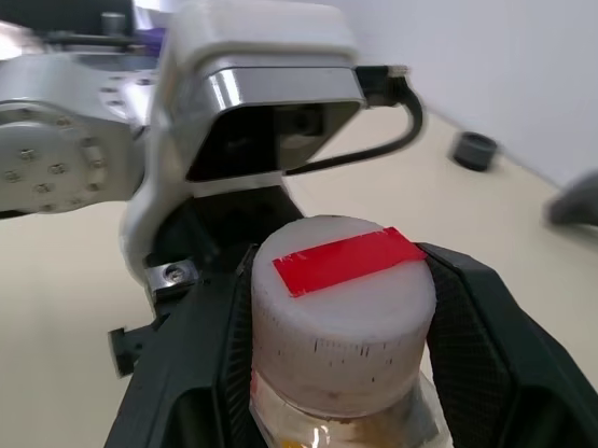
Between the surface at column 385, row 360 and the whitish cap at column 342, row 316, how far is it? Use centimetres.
1.2

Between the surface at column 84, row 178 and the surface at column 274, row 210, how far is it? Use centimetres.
9.8

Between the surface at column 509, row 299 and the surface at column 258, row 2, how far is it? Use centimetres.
8.8

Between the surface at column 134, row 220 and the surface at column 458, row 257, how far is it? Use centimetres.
11.2

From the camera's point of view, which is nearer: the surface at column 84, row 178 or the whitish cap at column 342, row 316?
whitish cap at column 342, row 316

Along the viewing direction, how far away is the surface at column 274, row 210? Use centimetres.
15.1

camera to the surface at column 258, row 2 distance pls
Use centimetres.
10.3

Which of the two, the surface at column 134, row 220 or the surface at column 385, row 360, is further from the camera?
surface at column 134, row 220

